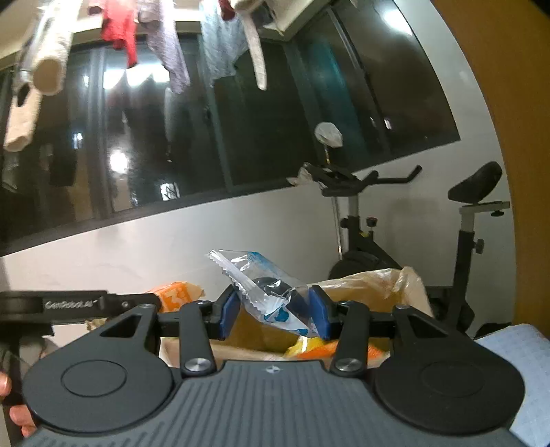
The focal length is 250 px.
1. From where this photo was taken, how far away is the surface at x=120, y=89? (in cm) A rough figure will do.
Roughly 119 cm from the viewpoint.
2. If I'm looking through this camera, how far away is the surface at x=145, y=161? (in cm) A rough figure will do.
Approximately 127 cm.
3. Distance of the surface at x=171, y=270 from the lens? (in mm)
Close to 1130 mm.
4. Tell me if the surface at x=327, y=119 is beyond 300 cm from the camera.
No.
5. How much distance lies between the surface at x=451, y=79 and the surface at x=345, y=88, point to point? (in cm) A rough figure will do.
Roughly 86 cm in a straight line.
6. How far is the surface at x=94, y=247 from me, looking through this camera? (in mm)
Depth: 967 mm.
